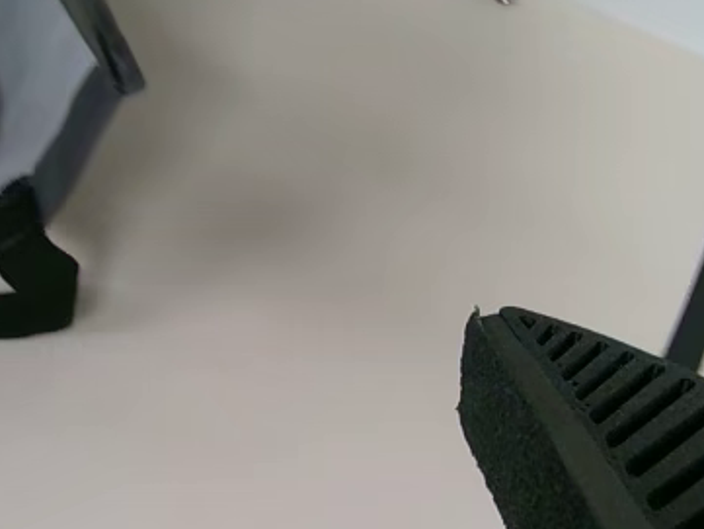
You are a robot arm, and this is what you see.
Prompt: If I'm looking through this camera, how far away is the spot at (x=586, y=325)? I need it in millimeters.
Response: Roughly 402 mm.

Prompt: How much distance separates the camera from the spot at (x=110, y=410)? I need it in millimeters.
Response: Approximately 351 mm.

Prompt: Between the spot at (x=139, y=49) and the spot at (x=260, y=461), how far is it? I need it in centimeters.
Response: Around 24.3 cm.

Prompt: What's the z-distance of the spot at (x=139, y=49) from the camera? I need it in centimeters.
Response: The camera is 43.2 cm from the spot at (x=139, y=49).

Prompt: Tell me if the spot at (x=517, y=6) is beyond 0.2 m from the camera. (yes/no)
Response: Yes.

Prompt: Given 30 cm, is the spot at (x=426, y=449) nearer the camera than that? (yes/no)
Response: No.

